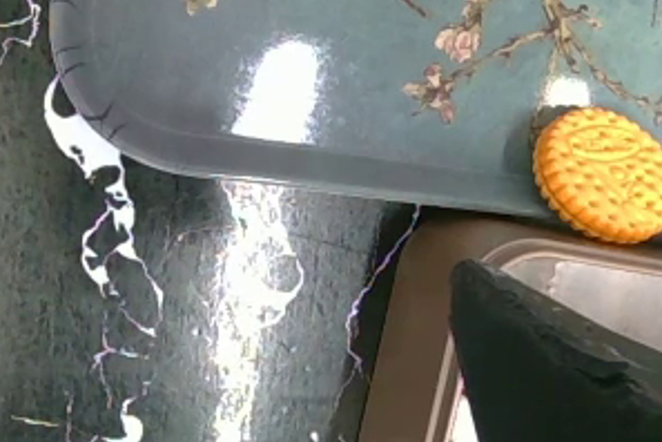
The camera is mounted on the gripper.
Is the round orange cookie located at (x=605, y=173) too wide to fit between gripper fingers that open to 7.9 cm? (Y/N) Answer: N
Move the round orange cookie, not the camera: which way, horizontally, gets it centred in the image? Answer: left
